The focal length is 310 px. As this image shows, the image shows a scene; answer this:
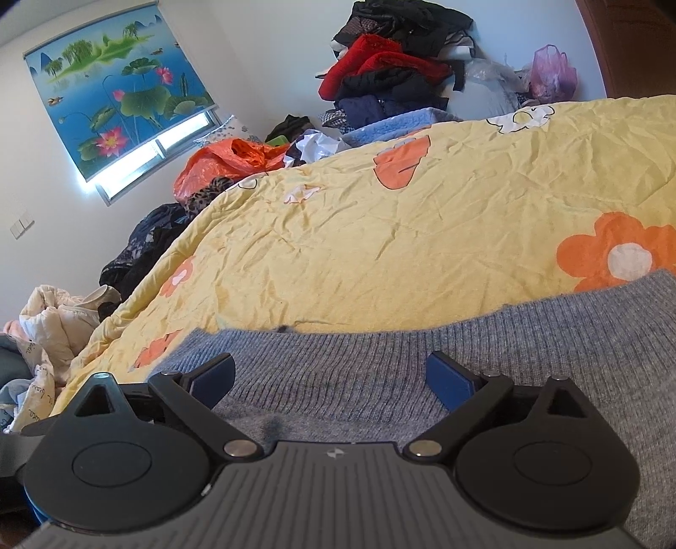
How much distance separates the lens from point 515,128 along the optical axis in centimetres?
31.9

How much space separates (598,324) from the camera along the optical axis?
0.095 meters

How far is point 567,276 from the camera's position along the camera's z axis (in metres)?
0.143

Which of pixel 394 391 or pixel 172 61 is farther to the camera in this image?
pixel 172 61

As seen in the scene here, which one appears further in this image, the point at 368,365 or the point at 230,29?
the point at 230,29

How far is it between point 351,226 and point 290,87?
8.515ft

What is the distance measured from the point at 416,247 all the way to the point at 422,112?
0.540m

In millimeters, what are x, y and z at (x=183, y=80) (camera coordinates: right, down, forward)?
(-1221, -1634, 1938)

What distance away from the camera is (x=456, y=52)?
122.3cm

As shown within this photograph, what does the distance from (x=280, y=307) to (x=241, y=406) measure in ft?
0.402

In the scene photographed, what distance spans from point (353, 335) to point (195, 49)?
2.980 metres

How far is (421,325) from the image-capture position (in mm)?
179

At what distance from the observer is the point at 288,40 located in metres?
1.975

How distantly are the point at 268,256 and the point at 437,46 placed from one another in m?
1.573

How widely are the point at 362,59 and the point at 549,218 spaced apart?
148.1 centimetres

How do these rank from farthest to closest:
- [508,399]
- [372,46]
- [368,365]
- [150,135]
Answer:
[150,135] > [372,46] > [368,365] > [508,399]

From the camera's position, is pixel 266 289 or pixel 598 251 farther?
pixel 266 289

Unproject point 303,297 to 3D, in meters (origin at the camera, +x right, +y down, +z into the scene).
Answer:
(-0.026, 0.012, 0.265)

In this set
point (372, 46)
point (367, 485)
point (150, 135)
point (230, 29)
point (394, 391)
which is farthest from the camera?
point (230, 29)

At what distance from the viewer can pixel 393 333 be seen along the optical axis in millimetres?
173

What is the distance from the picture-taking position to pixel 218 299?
1.126 ft

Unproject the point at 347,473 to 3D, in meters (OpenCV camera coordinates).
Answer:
(0.002, 0.036, 0.051)

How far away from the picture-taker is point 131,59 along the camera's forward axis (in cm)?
157.4
